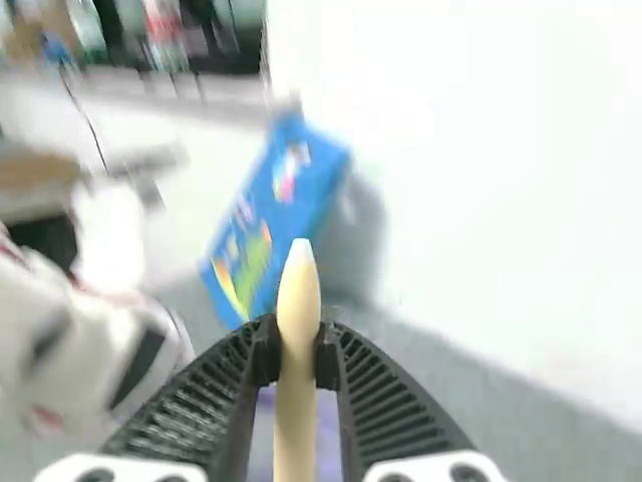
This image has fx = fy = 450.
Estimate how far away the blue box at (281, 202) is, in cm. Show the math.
Actual size ~ 28.3 cm
Endpoints: (222, 320), (317, 132)
Size in the image = sqrt((317 - 222)**2 + (320 - 132)**2) = 211 px
Distance from the camera = focal length * actual size / size in the image = 450 * 28.3 / 211 = 60.4 cm
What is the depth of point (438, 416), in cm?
8.8
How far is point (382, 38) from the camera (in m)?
0.523
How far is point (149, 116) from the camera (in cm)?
94.8
